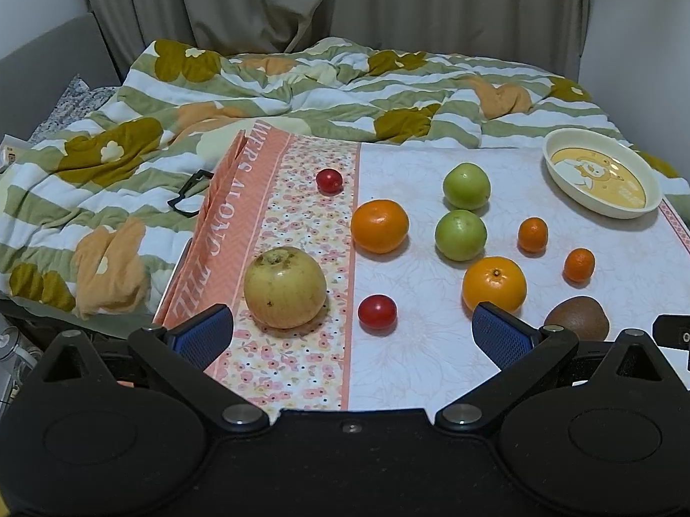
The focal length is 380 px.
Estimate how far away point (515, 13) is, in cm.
132.4
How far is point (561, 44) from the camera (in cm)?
132.3
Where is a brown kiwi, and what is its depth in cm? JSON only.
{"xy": [576, 318], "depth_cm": 27.3}
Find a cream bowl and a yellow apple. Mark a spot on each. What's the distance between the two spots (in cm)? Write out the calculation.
Cream bowl: pixel (649, 201), depth ≈ 40.4 cm
Yellow apple: pixel (284, 287), depth ≈ 29.2 cm
Gap across the image ≈ 48.0 cm
Depth gap = 40.4 - 29.2 = 11.2 cm
Straight-line distance = sqrt(gap across the image^2 + depth gap^2) = sqrt(48.0^2 + 11.2^2) = 49.3 cm
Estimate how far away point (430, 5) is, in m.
1.337
